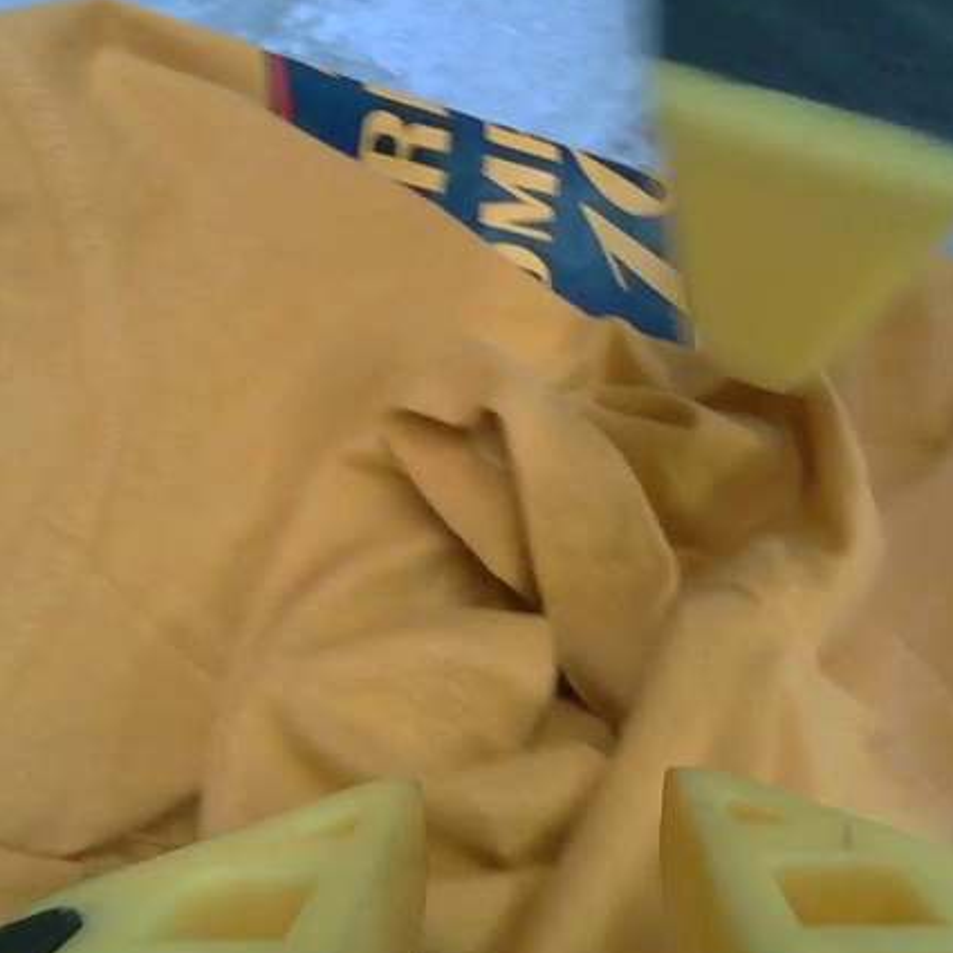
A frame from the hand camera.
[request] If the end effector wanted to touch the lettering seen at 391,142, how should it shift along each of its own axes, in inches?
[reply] left 1.4 inches, up 2.2 inches and forward 6.4 inches
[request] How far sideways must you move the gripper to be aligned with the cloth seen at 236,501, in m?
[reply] left 0.056 metres
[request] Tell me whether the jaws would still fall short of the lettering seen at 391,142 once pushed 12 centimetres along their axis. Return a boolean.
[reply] true
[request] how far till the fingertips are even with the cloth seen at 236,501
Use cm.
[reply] approximately 7.6 centimetres
